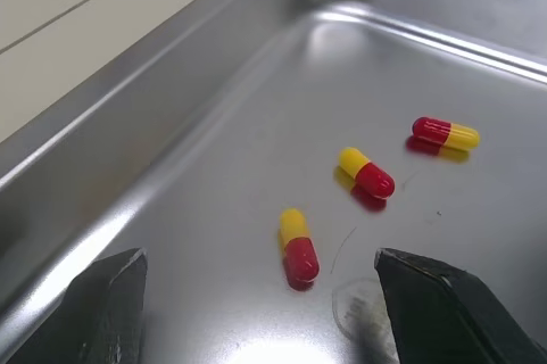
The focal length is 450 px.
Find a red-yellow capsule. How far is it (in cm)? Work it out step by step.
Position in the image: (444, 133)
Edge pixels: (412, 126), (479, 142)
Size in pixels = √((479 − 412)² + (142 − 126)²) = 69 px
Actual size ≈ 2.1 cm
Distance from the camera = focal length × actual size ÷ size in pixels = 450 × 2.1 ÷ 69 = 13.7 cm
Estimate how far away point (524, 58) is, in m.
0.169
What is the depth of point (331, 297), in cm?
11.1
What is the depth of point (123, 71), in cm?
11.9
